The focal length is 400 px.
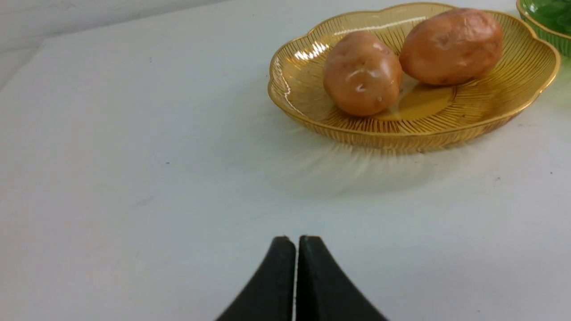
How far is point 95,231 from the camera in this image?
1.056 feet

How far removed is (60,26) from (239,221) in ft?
2.061

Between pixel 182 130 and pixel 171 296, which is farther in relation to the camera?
pixel 182 130

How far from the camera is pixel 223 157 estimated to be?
1.204 ft

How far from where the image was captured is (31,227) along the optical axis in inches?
13.28

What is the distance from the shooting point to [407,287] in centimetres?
23.8

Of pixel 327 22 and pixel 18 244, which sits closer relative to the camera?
pixel 18 244

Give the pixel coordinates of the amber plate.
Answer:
(490, 116)

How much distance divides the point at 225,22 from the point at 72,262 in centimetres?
44.6

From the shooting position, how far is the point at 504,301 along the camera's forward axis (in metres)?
0.221

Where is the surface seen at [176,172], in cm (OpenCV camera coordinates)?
(-9.9, 0.6, 36.2)

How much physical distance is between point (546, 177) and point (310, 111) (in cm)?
19.6

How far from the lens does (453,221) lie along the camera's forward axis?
0.268 meters

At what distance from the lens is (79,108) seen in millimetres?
488

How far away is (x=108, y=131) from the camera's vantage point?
1.432ft

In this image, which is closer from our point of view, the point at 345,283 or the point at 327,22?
the point at 345,283

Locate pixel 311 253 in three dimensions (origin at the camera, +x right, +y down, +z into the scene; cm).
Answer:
(0.6, 2.2, 10.2)

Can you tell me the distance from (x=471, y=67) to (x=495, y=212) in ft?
0.484
